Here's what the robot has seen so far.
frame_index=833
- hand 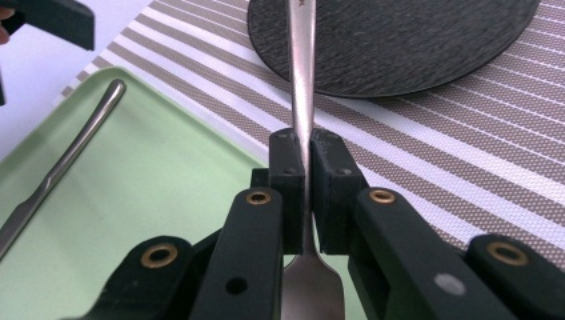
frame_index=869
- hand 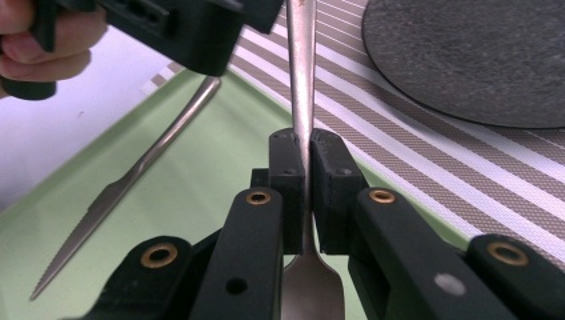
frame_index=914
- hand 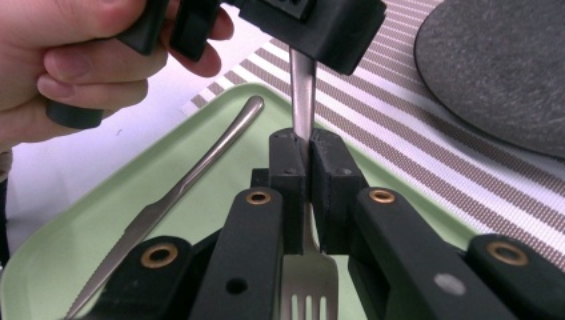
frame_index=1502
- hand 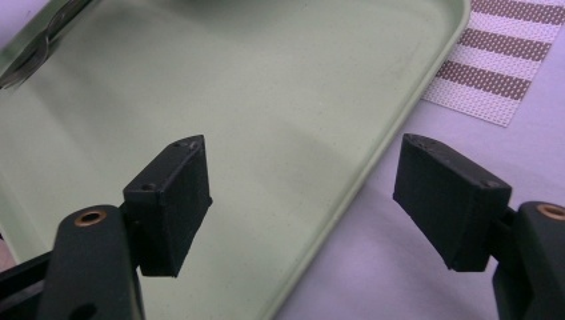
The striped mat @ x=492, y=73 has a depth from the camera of 13.8 cm.
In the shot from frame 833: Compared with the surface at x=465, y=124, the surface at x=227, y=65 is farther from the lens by 7.7 cm.
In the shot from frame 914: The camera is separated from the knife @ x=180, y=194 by 23.5 cm.
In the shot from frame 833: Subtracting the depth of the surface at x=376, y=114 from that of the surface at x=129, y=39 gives 11.6 cm.
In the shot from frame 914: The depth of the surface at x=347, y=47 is 8.2 cm.
